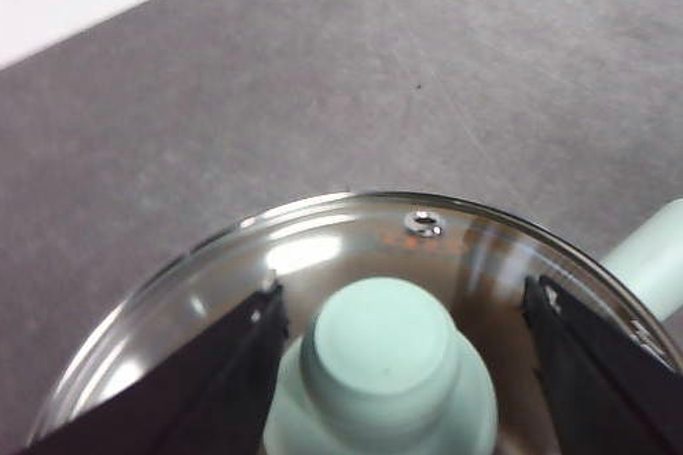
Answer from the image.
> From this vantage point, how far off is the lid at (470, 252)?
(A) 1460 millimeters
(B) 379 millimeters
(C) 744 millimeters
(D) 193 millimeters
D
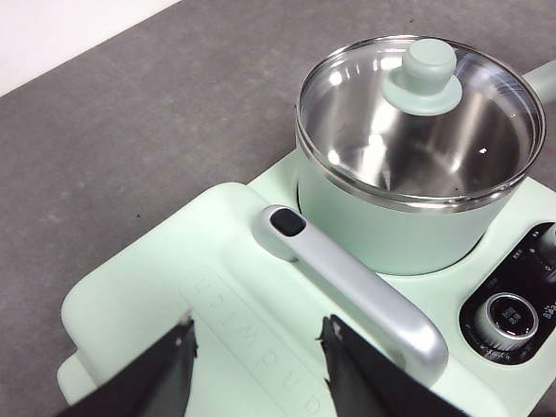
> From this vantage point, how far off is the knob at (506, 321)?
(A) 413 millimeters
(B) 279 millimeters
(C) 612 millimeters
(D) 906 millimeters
B
